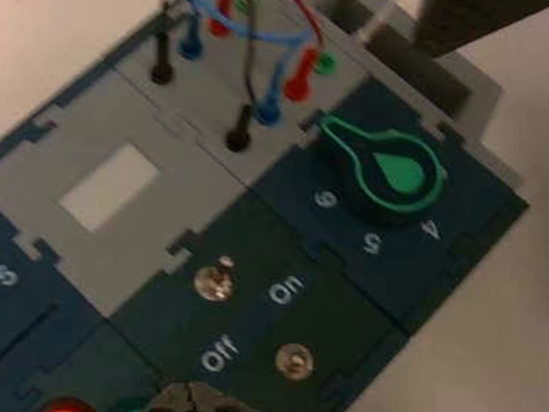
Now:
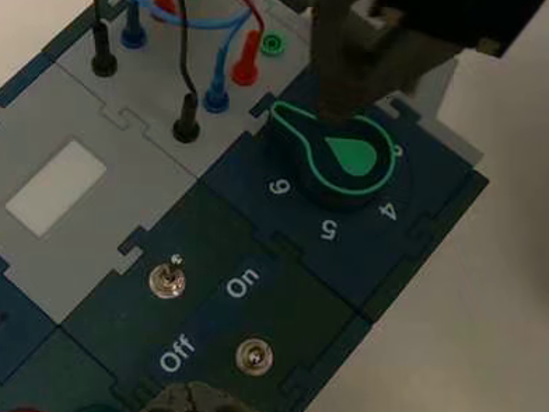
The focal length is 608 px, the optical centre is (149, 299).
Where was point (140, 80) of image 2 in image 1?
[195, 90]
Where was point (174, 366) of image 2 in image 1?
[217, 366]
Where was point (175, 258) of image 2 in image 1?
[224, 260]
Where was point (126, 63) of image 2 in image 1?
[183, 73]
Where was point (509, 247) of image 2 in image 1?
[540, 275]
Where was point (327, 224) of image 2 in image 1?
[370, 238]
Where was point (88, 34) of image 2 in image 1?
[149, 42]
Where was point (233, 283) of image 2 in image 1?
[277, 289]
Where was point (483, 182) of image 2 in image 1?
[523, 207]
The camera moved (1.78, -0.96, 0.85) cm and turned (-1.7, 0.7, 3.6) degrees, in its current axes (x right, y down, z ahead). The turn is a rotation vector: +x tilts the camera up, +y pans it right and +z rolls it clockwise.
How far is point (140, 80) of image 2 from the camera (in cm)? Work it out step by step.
Match in image 1: (195, 90)
Lens distortion: small
Corrected for the turn = (195, 90) rotated by (1.7, -0.7, -3.6) degrees = (174, 68)
Shift in x = 174 - 140 = 34 px
Pixels from centre = 174 - 149 = 25 px
Depth = (focal length * move right - pixels from centre * move ahead) / shift = (608 * 1.78 - 25 * 0.85) / 34 = (1082.24 - 21.25) / 34 = 1060.99 / 34 = 31.2 cm
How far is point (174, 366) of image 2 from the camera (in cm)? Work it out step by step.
Match in image 1: (217, 366)
Lens distortion: small
Corrected for the turn = (217, 366) rotated by (1.7, -0.7, -3.6) degrees = (213, 344)
Shift in x = 213 - 174 = 39 px
Pixels from centre = 213 - 149 = 64 px
Depth = (focal length * move right - pixels from centre * move ahead) / shift = (608 * 1.78 - 64 * 0.85) / 39 = (1082.24 - 54.4) / 39 = 1027.84 / 39 = 26.4 cm
